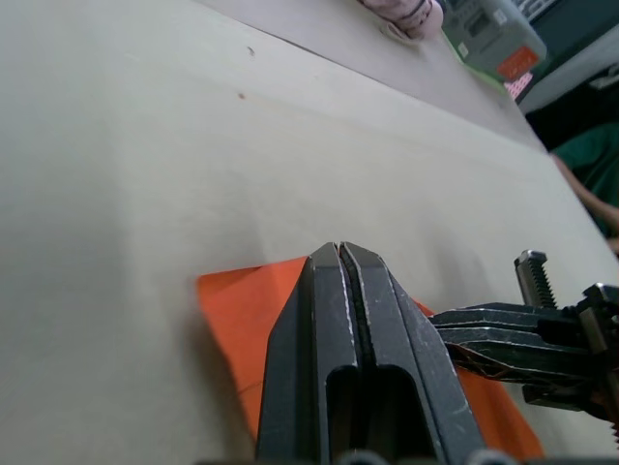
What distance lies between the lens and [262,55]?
0.742 ft

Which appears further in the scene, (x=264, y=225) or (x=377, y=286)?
(x=264, y=225)

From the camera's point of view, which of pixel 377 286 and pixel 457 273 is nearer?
pixel 377 286

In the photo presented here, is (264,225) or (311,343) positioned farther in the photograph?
(264,225)

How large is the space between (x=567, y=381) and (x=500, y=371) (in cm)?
3.4

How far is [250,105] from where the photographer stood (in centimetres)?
19.3

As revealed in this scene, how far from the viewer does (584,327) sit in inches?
6.57

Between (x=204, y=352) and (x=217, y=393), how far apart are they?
0.012 metres

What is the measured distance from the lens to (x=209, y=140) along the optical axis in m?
0.162

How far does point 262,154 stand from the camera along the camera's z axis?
17.8 cm

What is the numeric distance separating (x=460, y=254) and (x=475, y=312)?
8.6 cm

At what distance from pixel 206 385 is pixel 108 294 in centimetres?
3.7

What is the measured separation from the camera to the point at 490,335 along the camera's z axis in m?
0.157

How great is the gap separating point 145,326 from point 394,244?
0.137 metres

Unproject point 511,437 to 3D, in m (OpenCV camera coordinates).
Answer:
(0.094, 0.095, 0.175)

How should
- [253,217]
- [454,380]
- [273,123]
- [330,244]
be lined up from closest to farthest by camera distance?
[454,380] < [330,244] < [253,217] < [273,123]

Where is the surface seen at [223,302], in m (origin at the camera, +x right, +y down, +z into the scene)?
(-0.027, 0.022, 0.119)

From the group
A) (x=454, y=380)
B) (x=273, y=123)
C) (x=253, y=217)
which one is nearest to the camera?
(x=454, y=380)

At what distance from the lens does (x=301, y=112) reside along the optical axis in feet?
0.718

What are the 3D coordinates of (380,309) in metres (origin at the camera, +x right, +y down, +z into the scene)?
(0.013, 0.014, 0.069)

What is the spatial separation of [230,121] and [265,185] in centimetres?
3.6

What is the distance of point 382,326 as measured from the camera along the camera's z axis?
6.6 centimetres

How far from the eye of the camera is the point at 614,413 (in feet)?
0.522
